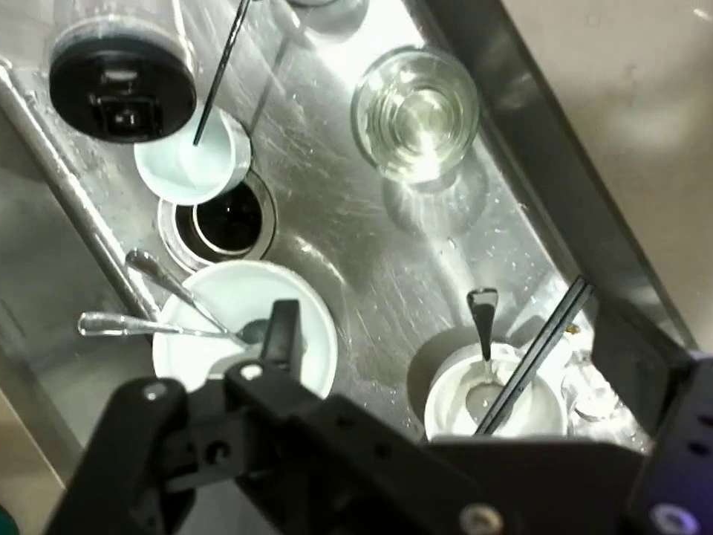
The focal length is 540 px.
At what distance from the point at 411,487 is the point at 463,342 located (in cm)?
44.7

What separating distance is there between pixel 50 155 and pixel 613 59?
19.21 inches

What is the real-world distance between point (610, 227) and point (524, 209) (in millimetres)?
166

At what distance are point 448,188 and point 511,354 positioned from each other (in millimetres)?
156

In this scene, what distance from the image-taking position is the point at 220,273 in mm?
488

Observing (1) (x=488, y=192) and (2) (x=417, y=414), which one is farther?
(2) (x=417, y=414)

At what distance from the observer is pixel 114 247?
0.536 meters

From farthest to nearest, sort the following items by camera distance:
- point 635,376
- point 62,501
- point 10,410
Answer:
point 10,410 → point 635,376 → point 62,501

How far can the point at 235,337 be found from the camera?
0.495 metres

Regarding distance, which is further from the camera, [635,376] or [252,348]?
[252,348]

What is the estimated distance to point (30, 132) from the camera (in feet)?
1.681

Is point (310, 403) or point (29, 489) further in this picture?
point (29, 489)

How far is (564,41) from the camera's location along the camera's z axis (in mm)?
286

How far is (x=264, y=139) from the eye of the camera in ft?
1.681

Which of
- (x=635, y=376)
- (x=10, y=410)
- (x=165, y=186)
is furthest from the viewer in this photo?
(x=165, y=186)

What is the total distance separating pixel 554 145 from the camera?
33.0cm

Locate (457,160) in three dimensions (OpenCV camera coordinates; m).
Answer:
(0.070, -0.074, 0.379)

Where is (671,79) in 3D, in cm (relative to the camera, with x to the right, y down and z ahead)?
(16.1, -9.6, 28.1)

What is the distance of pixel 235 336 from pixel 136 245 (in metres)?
0.146

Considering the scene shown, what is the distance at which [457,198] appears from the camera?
49.0cm

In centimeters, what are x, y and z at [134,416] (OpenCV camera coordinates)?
(-4.0, 2.7, 9.9)

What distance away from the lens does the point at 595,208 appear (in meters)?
0.321

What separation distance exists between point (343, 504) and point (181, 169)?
42.5 centimetres
